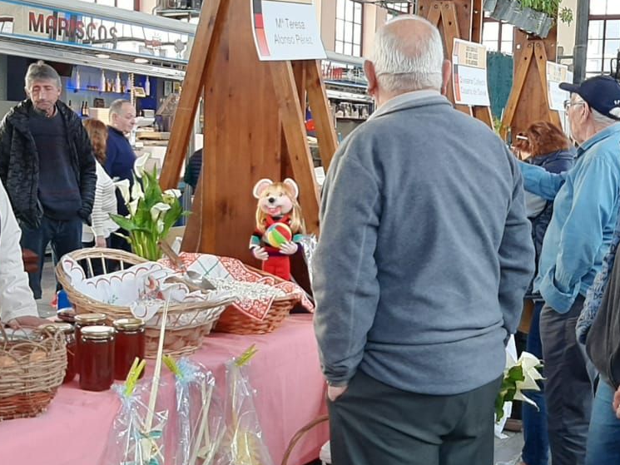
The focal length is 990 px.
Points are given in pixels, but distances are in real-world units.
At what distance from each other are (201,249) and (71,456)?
1452 mm

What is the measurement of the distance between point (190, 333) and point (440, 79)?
926 mm

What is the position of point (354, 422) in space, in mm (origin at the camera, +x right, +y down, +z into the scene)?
(99, 424, 2241)

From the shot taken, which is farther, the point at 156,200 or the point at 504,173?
the point at 156,200

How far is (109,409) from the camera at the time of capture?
2276mm

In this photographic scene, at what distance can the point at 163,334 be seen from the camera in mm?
2444

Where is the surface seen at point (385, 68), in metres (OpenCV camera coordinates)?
(0.18, -0.38, 2.28)

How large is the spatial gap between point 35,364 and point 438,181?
0.94 meters

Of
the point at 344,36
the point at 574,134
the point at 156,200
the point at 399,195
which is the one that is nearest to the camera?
the point at 399,195

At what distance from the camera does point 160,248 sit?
3.13 metres

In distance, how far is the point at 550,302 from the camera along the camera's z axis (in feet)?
11.4

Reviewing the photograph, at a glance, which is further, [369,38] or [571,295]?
[369,38]

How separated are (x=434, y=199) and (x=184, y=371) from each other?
2.55 ft

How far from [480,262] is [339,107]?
14672mm

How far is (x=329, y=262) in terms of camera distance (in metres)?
2.16

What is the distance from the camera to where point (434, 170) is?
7.13 ft

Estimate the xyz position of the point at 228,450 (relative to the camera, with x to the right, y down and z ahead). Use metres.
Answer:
(-0.21, 0.55, 2.54)

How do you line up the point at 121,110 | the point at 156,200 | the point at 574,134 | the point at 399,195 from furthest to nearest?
the point at 121,110
the point at 574,134
the point at 156,200
the point at 399,195

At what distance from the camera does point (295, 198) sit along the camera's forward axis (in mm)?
3374

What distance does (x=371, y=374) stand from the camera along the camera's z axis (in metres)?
2.21

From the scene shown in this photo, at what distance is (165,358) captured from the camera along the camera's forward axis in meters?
2.45

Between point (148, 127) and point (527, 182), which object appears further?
point (148, 127)

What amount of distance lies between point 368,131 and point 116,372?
0.84m
